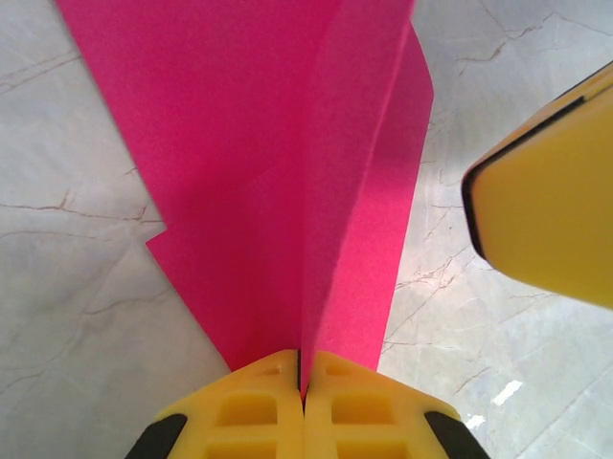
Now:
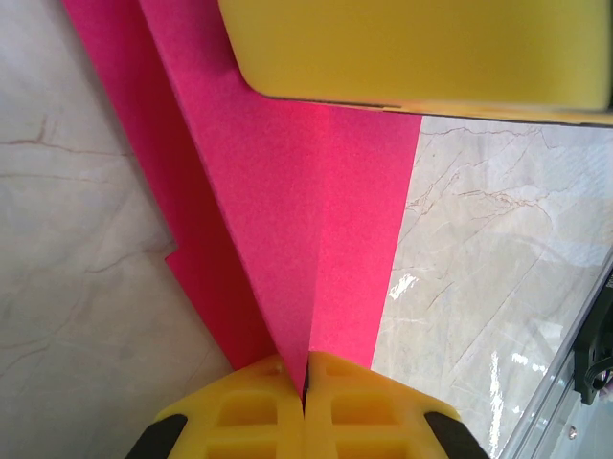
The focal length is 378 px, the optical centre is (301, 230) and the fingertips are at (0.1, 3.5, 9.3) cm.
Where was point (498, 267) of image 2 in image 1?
[557, 356]
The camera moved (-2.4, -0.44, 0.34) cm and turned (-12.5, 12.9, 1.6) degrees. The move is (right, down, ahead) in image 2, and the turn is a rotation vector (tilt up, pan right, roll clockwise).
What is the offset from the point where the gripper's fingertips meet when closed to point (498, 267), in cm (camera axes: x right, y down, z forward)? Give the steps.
Same point in image 1: (557, 356)
Lens distortion: small
Corrected for the turn = (557, 356) rotated by (12.5, -12.9, -1.6) degrees = (442, 255)
Disparity in x = 442 - 498 = -56 px
Pixels from centre = 442 - 301 = 141 px
Depth = (focal length * move right - pixels from centre * move ahead) / disparity = (378 * (-2.4) - 141 * 0.34) / (-56) = (-907.2 - 47.94) / (-56) = -955.14 / (-56) = 17.1 cm
Right of the camera = (x - centre x) * depth / focal length = (498 - 301) * 17.1 / 378 = 8.9 cm
Down from the camera = (y - centre y) * depth / focal length = (267 - 230) * 17.1 / 378 = 1.7 cm
From the fingertips = (right, down, depth) - fingertips = (8.9, 1.7, 17.1) - (0.1, 3.5, 9.3) = (8.8, -1.8, 7.8) cm
Between the fingers? no
